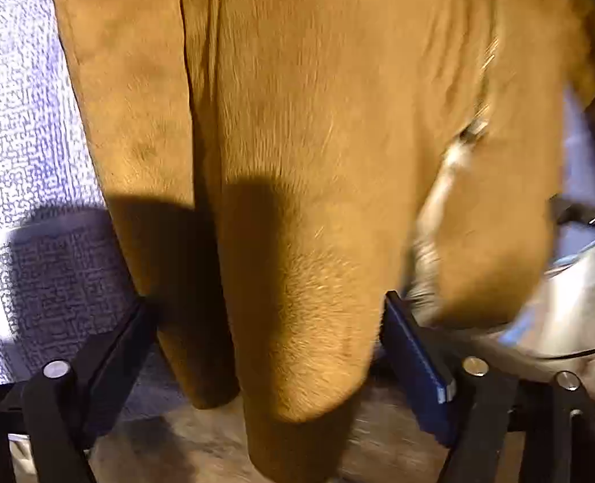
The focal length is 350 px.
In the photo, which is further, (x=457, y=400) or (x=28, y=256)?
(x=28, y=256)

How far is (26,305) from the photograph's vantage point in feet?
0.358

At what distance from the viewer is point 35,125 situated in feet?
0.337

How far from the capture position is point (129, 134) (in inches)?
3.87

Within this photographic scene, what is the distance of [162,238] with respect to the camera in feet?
0.351

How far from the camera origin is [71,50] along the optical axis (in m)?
0.088

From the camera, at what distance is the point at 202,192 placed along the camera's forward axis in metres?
0.110

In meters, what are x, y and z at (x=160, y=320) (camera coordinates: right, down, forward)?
(-0.047, 0.028, 0.112)

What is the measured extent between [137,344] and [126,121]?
2.80 inches

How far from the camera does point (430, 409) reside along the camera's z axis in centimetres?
7.9

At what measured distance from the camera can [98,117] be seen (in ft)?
0.312

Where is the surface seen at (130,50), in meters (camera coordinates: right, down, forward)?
(-0.054, -0.062, 0.092)

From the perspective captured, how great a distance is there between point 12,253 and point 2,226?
0.012 metres

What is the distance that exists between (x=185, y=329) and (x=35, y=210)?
0.249ft

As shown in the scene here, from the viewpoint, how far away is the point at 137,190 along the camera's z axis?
102 mm

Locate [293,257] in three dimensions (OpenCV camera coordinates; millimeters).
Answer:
(-1, 4, 92)

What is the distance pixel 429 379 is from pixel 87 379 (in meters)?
0.086

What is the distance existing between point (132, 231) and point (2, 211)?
0.206ft

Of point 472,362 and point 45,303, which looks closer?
point 472,362

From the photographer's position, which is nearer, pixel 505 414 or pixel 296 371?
pixel 505 414
